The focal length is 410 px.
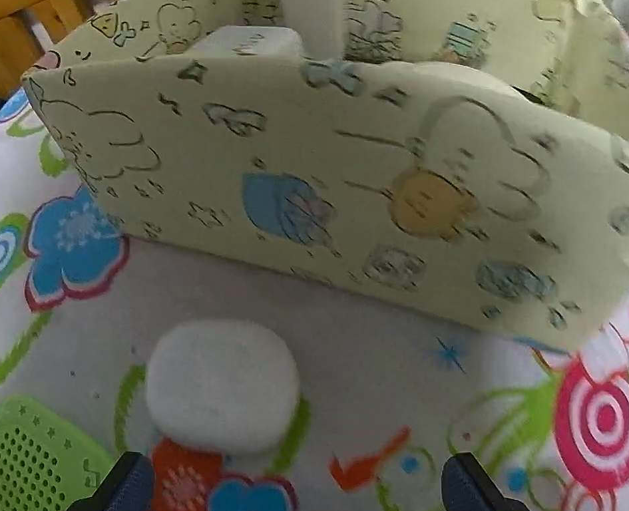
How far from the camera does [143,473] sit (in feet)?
0.304

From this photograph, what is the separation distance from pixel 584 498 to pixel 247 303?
0.155m

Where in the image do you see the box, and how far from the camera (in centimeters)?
[367,185], 10.0 centimeters

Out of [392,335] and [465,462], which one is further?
[392,335]

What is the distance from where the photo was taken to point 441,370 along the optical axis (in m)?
0.141

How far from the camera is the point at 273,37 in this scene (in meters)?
0.150

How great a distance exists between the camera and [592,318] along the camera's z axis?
0.341 feet

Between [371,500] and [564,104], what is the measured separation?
0.606 feet

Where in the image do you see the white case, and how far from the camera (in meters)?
(224,392), 0.122 meters

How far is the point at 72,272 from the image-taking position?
0.578 feet

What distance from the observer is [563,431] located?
12.5 cm

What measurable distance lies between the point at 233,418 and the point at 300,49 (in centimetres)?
14.3

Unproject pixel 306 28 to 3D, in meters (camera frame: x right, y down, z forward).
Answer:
(-0.002, -0.108, 0.171)

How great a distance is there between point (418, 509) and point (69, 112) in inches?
6.86

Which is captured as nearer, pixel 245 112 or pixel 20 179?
pixel 245 112

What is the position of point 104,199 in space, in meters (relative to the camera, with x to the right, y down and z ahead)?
(-0.085, -0.027, 0.154)

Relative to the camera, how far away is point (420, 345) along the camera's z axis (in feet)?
0.481

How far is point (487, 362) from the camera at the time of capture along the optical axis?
5.58 inches

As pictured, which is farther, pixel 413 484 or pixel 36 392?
pixel 36 392
